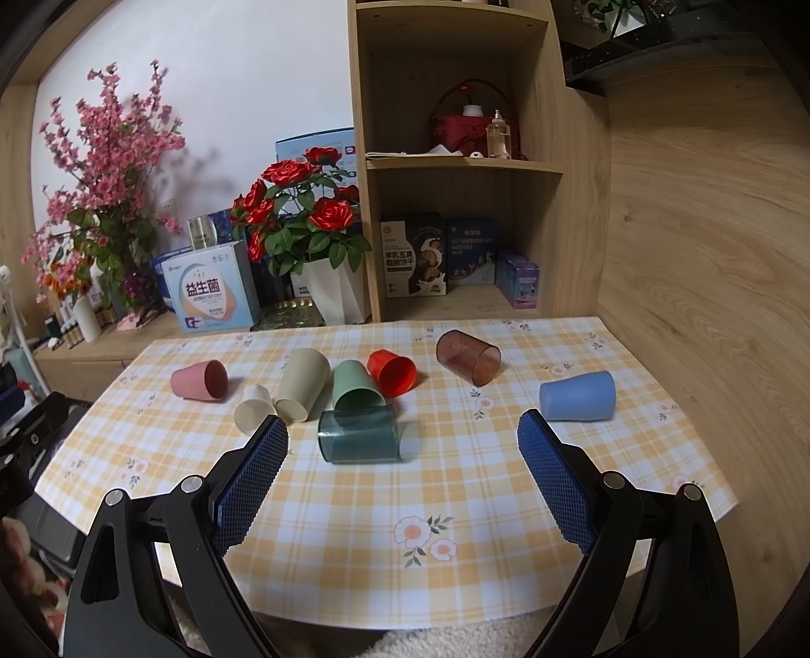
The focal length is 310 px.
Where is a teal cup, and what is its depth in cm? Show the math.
Pixel: (355, 389)
Edge pixels: (333, 387), (374, 381)
Size in the image = √((374 - 333)² + (387 - 381)²) = 41 px
True size ≈ 5.6 cm
Depth = focal length × true size / size in the image = 310 × 5.6 / 41 = 42.3 cm
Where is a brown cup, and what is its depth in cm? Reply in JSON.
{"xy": [474, 359], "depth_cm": 46.1}
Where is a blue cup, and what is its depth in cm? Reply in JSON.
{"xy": [580, 398], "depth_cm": 36.8}
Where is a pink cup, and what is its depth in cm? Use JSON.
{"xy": [203, 382], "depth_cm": 44.4}
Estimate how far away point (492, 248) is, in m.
0.892
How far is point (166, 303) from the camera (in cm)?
98.0
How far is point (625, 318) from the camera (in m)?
0.549
